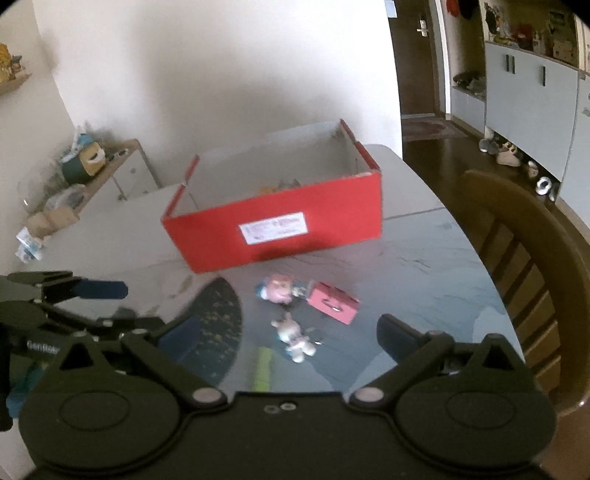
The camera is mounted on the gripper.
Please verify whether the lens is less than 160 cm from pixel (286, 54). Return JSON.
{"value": true}
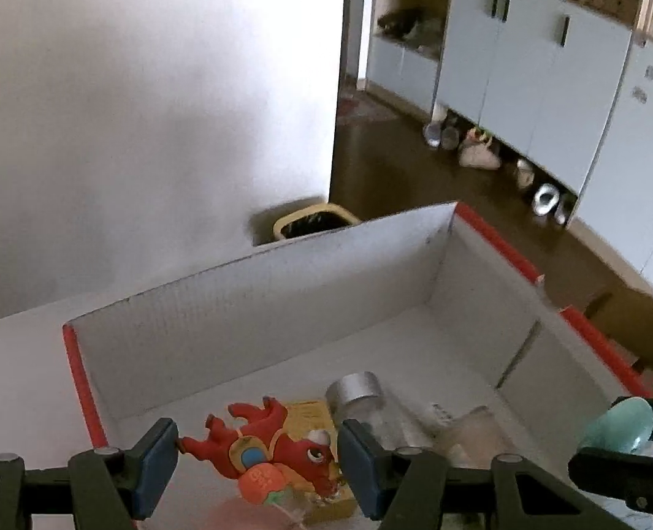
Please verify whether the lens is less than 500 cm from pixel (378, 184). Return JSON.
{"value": true}
